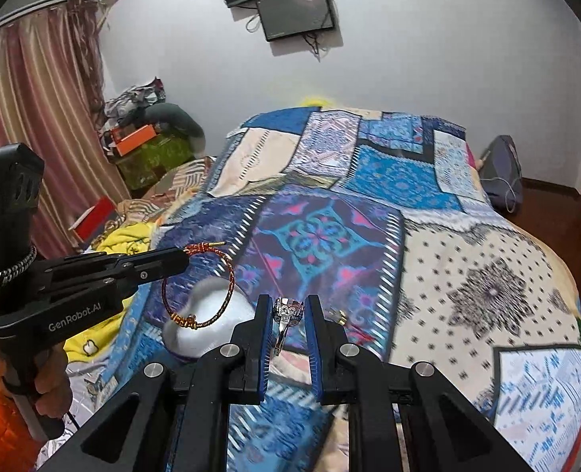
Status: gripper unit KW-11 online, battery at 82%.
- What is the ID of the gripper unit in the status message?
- KW-11
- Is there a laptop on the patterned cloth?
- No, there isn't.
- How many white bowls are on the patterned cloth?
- There is one white bowl.
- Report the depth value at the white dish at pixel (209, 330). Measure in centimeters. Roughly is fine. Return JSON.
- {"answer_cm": 21}
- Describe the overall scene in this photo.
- A large patchwork cloth with blue, white and floral panels covers a wide surface in a room with pale walls. A white bowl sits on it, and black gripper parts reach in from the left and the bottom. Striped curtains, a pile of items and a dark bag are around the edges of the room.
